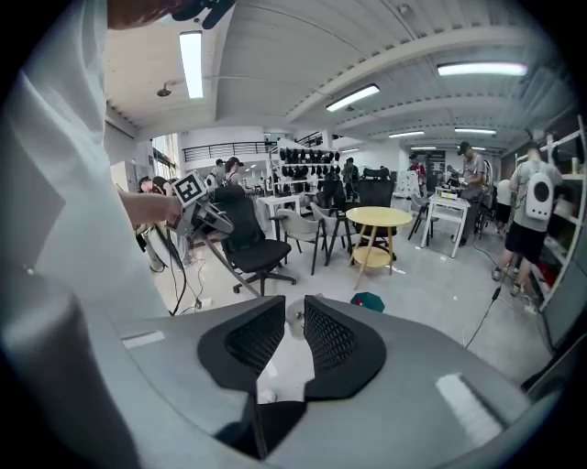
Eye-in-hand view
far object the spot at x=197, y=250 vs the spot at x=387, y=212: the spot at x=197, y=250
how much farther the spot at x=209, y=112 is than the spot at x=254, y=233: 0.73 meters
nearest to cam (the spot at x=203, y=222|the spot at x=321, y=116): the spot at x=203, y=222
lens-to-spot at x=341, y=212 distance: 2.84 meters
